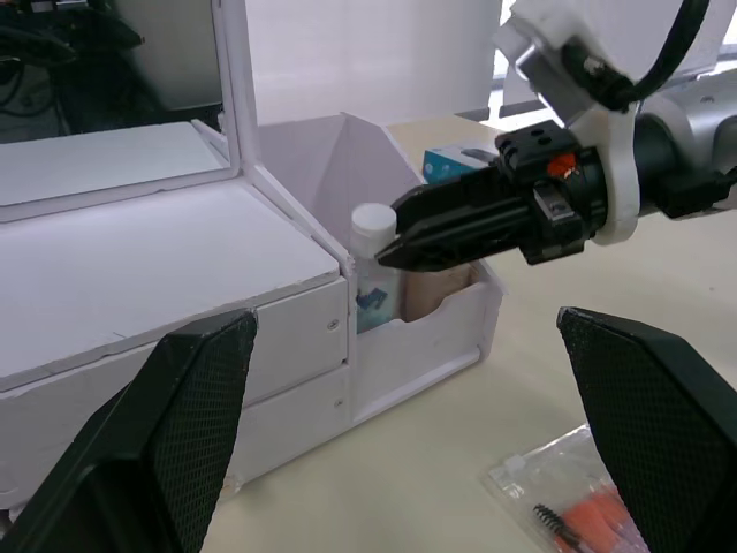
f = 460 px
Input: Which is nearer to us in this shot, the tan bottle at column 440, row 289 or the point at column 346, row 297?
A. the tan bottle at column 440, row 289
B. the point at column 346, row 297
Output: B. the point at column 346, row 297
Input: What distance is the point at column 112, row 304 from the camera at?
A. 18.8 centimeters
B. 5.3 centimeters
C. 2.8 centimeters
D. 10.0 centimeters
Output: A. 18.8 centimeters
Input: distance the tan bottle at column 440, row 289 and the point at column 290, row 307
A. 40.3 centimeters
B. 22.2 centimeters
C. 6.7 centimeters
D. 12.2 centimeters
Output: D. 12.2 centimeters
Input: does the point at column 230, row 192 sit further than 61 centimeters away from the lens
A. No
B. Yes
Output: A. No
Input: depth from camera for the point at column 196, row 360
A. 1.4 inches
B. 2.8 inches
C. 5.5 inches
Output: B. 2.8 inches
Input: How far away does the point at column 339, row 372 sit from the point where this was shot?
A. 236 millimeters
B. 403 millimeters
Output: A. 236 millimeters
